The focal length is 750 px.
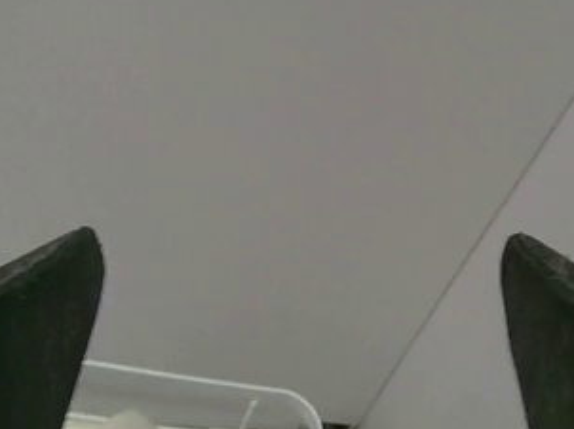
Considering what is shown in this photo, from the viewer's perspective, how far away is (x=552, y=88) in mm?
340

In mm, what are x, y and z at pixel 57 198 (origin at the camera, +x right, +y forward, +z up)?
(-115, 383, 9)

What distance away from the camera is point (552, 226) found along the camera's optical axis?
346mm

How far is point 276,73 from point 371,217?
0.337ft

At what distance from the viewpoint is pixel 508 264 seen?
0.486 feet

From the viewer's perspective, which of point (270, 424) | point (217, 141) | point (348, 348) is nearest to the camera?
point (217, 141)

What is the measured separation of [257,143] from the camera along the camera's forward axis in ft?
1.181

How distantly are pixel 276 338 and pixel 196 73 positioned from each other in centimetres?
19.3

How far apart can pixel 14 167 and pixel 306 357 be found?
0.212m

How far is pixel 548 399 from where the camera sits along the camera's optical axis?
120 mm

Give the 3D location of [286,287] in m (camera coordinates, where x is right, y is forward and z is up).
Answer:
(0.000, 0.431, -0.041)

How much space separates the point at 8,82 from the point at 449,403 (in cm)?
27.7

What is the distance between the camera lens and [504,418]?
13.89 inches

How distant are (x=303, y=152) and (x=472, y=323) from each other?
0.133m

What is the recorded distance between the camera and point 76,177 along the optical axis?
373 millimetres

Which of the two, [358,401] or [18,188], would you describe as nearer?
[18,188]

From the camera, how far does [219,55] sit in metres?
0.326

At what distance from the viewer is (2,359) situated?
0.363 feet

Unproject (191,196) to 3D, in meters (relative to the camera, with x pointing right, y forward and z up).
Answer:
(-0.048, 0.383, 0.010)

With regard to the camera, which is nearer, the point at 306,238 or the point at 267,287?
the point at 306,238

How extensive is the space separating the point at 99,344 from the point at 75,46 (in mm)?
205

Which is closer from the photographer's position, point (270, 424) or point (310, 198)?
point (310, 198)

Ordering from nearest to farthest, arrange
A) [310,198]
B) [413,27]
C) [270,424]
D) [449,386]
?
[413,27] → [310,198] → [449,386] → [270,424]
